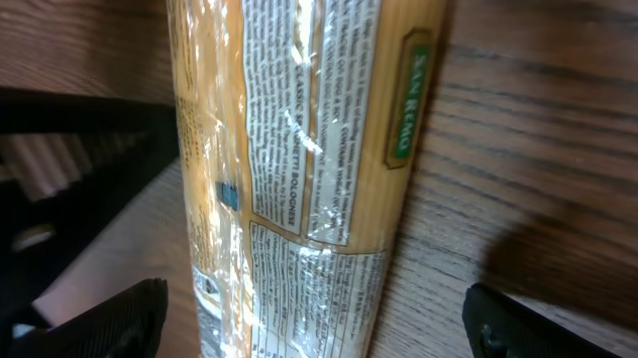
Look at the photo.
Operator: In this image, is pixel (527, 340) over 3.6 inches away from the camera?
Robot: nope
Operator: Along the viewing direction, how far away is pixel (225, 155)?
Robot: about 3.9 inches
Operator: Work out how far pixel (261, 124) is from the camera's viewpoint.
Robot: about 3.4 inches
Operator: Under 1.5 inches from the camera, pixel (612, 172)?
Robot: nope
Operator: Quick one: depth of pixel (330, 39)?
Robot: about 2.8 inches
